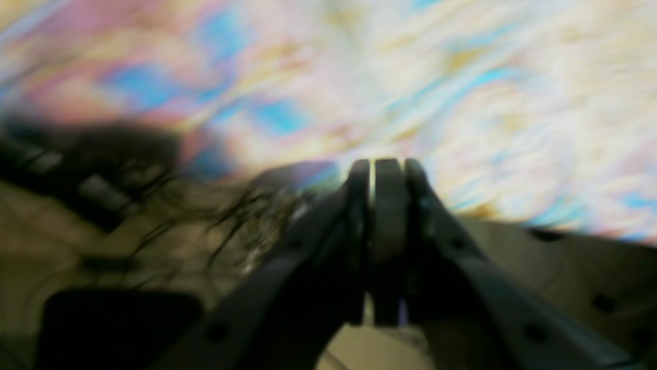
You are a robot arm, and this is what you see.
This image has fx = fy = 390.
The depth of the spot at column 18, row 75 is 4.9 inches.
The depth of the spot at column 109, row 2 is 4.9 inches.
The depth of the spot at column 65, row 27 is 4.9 inches.
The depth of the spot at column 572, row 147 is 7.3 inches.
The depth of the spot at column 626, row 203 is 8.2 inches.
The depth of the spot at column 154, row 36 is 5.1 inches.
